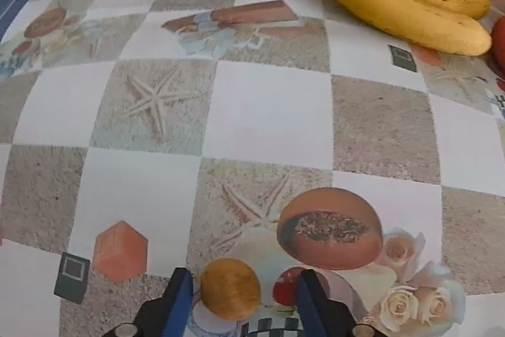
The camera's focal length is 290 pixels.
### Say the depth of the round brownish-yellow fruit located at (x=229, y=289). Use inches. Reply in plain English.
The camera is separated from the round brownish-yellow fruit located at (x=229, y=289) by 4.3 in.

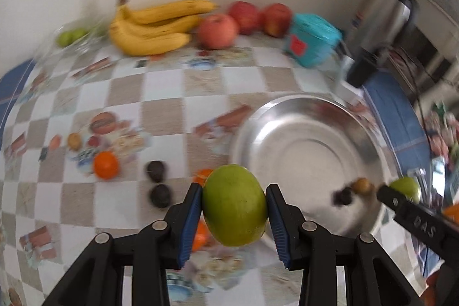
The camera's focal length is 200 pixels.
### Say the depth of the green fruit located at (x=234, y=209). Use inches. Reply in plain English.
The camera is separated from the green fruit located at (x=234, y=209) by 3.8 in.

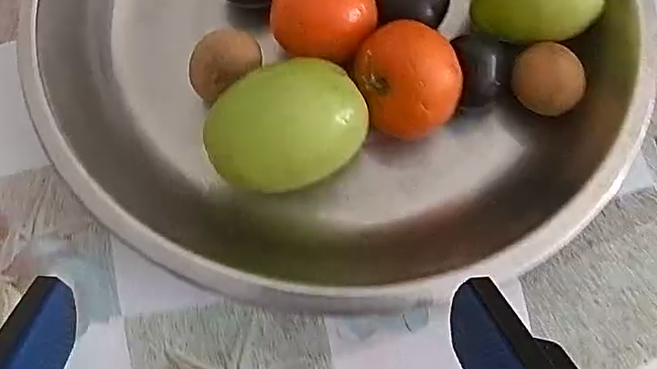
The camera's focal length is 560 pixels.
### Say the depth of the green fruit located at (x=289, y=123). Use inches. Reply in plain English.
The camera is separated from the green fruit located at (x=289, y=123) by 6.5 in.

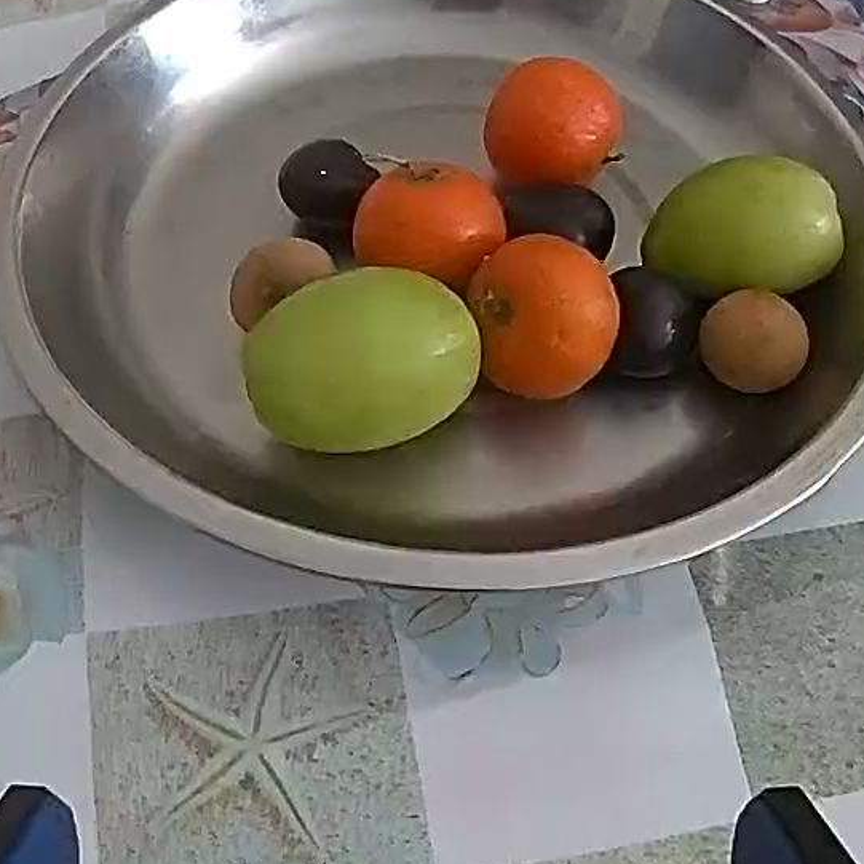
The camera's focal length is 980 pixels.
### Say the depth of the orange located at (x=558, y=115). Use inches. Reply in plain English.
The camera is separated from the orange located at (x=558, y=115) by 9.2 in.

